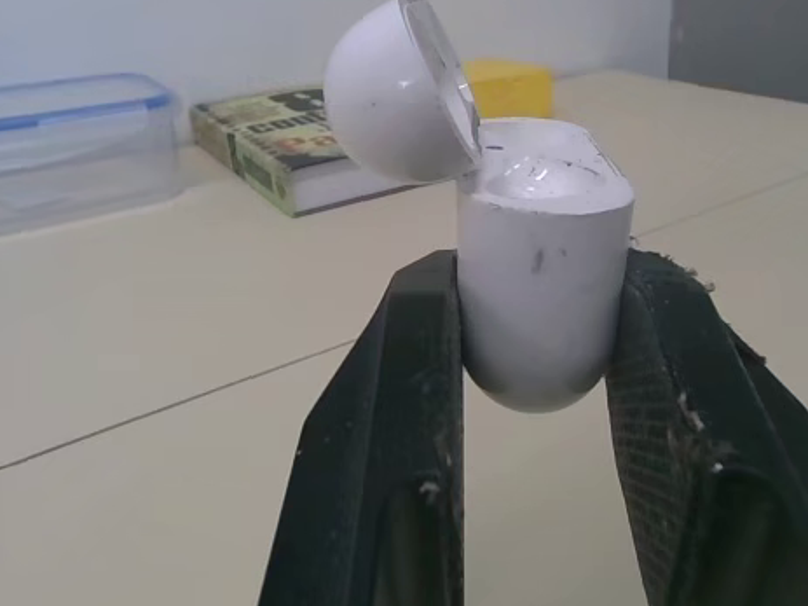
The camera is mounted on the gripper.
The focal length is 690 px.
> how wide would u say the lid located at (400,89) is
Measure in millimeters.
Probably around 16 mm.
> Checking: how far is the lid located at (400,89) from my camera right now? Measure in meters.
Estimated at 0.071 m.
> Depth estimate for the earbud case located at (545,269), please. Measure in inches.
Approximately 2.9 in.
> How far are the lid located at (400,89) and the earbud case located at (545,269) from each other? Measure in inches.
approx 1.0 in
